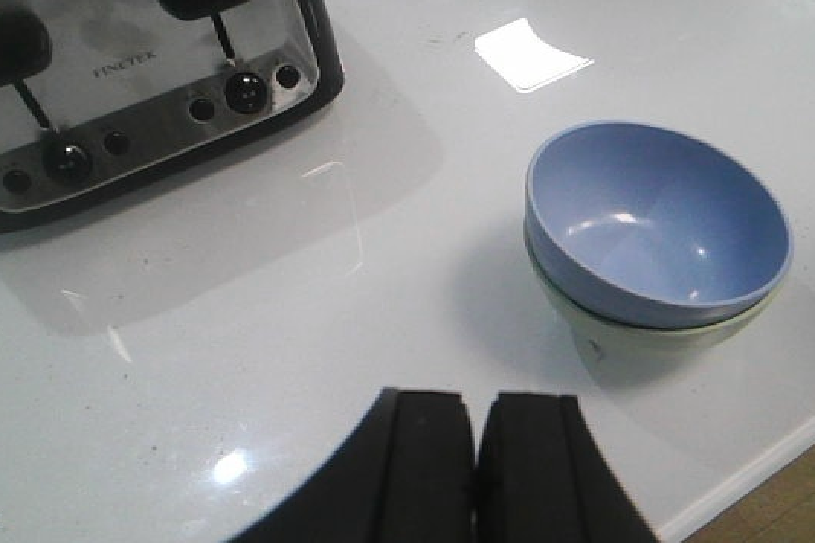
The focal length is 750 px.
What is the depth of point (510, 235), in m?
0.464
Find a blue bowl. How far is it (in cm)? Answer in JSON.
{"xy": [657, 234], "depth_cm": 42.9}
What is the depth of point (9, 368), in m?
0.425
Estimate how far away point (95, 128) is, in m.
0.460
